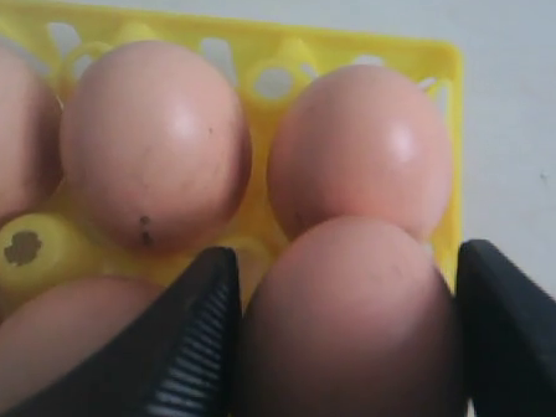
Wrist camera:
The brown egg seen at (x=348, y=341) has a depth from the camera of 0.093 m.
